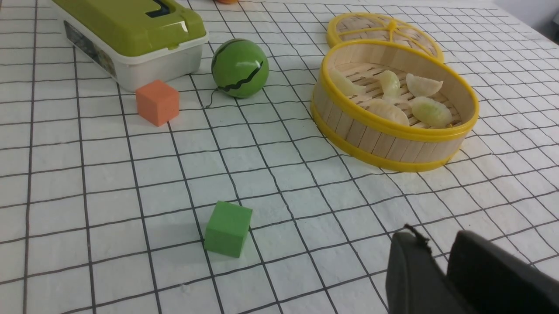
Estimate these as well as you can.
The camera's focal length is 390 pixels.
depth of the steamer @ (392,130): 45.2 cm
the spot at pixel (360,153) → the steamer @ (392,130) length: 6.0 cm
camera-nearest of the spot at pixel (284,90) and the spot at pixel (391,172): the spot at pixel (391,172)
camera depth of the spot at pixel (438,93): 57.0 cm
